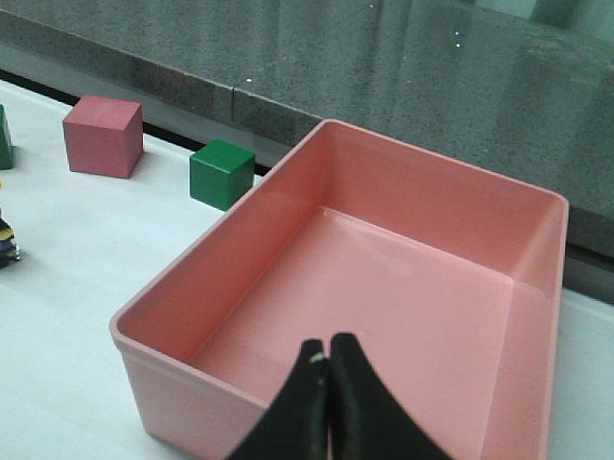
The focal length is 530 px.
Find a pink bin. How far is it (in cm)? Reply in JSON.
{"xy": [199, 408], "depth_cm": 29.9}
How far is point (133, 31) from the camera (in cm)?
63.6
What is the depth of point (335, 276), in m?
0.496
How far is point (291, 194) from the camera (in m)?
0.488
